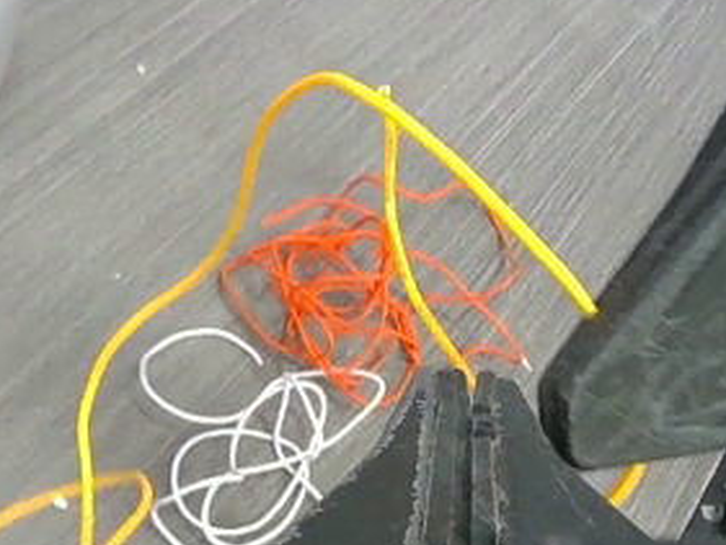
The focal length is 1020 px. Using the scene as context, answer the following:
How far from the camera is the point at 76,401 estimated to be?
34.8 cm

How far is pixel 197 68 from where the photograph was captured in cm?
42.2

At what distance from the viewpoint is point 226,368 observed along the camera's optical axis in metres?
0.37

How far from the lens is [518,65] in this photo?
490 mm

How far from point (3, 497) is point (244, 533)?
75 mm

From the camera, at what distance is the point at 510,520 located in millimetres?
89

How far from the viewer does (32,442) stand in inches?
13.29

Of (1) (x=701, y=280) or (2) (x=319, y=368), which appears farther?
(2) (x=319, y=368)

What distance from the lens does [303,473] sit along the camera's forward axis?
1.187 feet

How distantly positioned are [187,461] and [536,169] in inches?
8.31

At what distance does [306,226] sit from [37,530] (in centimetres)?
14.9

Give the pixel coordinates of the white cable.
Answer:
[254,455]

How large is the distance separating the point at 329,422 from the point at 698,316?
0.26 metres

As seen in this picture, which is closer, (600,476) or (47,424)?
(47,424)

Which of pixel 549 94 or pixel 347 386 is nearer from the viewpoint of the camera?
pixel 347 386

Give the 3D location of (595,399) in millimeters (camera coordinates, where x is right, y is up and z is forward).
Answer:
(30, -16, 127)

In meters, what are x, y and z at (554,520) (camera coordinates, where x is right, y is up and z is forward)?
(0.017, -0.022, 0.089)

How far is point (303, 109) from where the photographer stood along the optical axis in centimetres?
43.2
